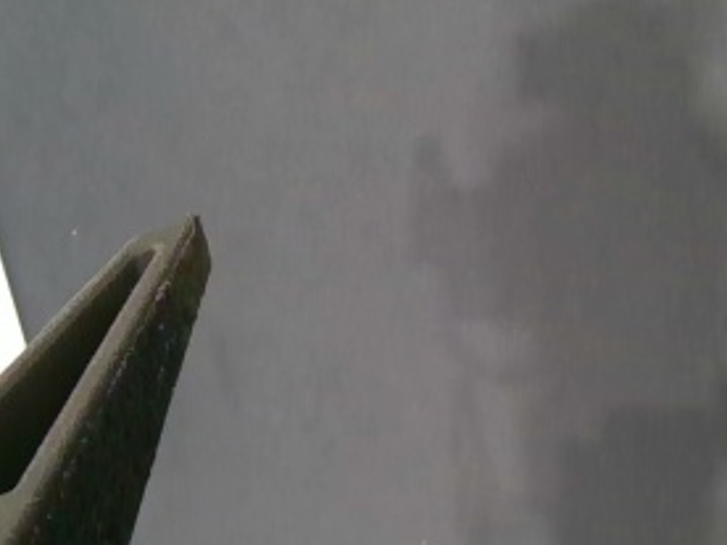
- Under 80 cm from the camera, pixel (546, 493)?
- yes
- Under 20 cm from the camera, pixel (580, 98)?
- no
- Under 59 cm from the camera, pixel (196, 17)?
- yes
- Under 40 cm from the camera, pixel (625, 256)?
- yes
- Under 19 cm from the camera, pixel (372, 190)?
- no
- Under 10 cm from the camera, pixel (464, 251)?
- no
